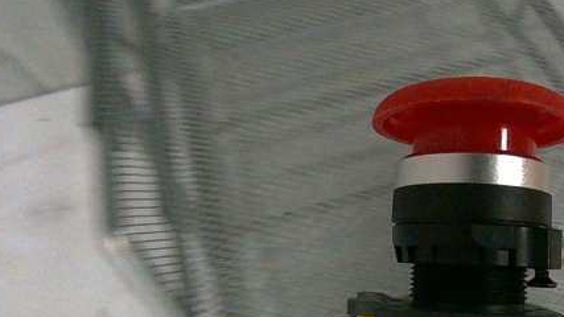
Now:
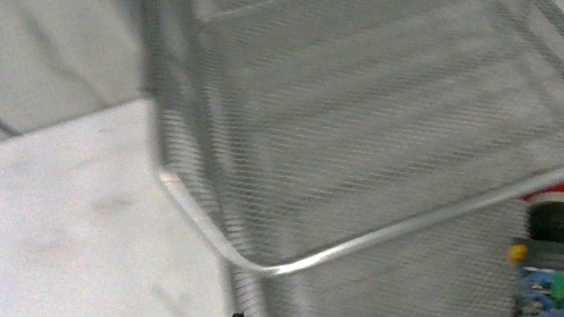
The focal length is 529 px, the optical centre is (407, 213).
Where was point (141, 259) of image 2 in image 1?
[87, 277]
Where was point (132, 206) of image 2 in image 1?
[76, 213]
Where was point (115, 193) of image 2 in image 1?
[56, 196]
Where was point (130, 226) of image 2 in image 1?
[73, 236]
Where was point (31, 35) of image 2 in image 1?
out of view
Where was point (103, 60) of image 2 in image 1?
[40, 44]
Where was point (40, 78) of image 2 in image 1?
out of view
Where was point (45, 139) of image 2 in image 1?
out of view
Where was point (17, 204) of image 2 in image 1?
out of view
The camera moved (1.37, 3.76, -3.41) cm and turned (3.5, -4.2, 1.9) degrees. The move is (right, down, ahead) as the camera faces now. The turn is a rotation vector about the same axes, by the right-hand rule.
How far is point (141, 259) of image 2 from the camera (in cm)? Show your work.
In image 1: (87, 277)
Lens distortion: small
With the camera's turn undone = (87, 277) rotated by (-3.5, 4.2, -1.9) degrees = (138, 317)
Shift in y = 317 - 259 = 58 px
Pixels from centre = 317 - 213 = 104 px
Depth = (focal length * move down - pixels from centre * move ahead) / shift = (529 * 3.76 - 104 * (-3.41)) / 58 = (1989.04 - (-354.64)) / 58 = 2343.68 / 58 = 40.4 cm
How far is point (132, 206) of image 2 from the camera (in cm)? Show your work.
In image 1: (76, 213)
Lens distortion: small
With the camera's turn undone = (76, 213) rotated by (-3.5, 4.2, -1.9) degrees = (128, 255)
Shift in y = 255 - 206 = 49 px
Pixels from centre = 255 - 213 = 42 px
Depth = (focal length * move down - pixels from centre * move ahead) / shift = (529 * 3.76 - 42 * (-3.41)) / 49 = (1989.04 - (-143.22)) / 49 = 2132.26 / 49 = 43.5 cm
